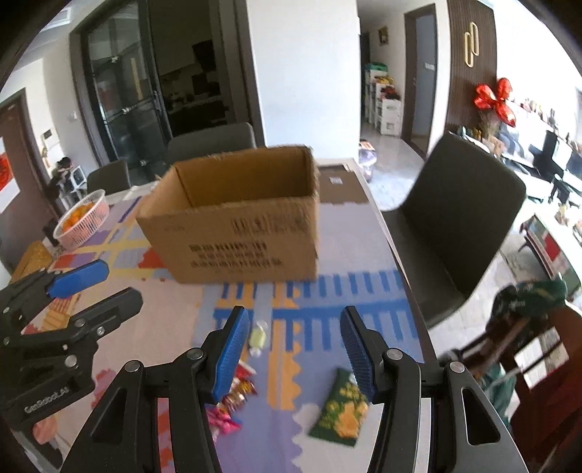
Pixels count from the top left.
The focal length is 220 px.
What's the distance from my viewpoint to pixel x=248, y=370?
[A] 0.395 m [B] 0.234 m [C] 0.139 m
[B]

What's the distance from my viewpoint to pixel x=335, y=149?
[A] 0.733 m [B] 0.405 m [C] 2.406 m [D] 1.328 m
[D]

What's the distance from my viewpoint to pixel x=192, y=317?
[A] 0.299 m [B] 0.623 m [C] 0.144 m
[A]

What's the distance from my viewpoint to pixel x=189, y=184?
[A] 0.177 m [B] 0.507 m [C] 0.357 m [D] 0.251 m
[C]

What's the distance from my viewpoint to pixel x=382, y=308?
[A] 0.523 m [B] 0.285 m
[B]

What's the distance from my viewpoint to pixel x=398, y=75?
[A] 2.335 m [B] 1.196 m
[A]

